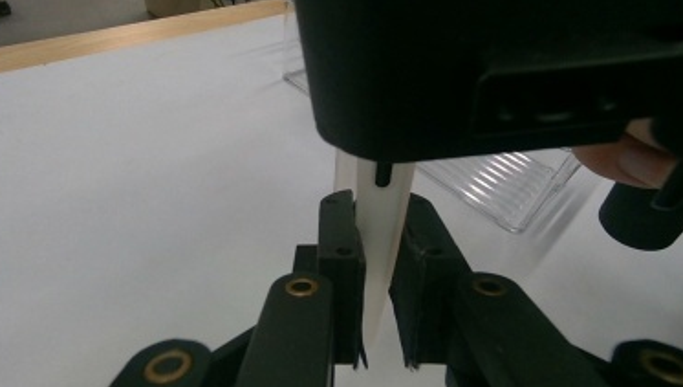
Prompt: Which is further off, the spot at pixel (50, 235) or the case at (381, 248)?
Response: The spot at pixel (50, 235).

Prompt: distance camera the spot at pixel (86, 186)
Response: Somewhere near 24.6 cm.

Prompt: Which lies at the greater depth: the spot at pixel (612, 265) or the spot at pixel (628, 184)?
Response: It would be the spot at pixel (612, 265).

Prompt: the spot at pixel (268, 125) further than 10 cm from cam
(Y/N)
Response: Y

Prompt: the depth at the spot at pixel (2, 140)?
Response: Its depth is about 26.4 cm.

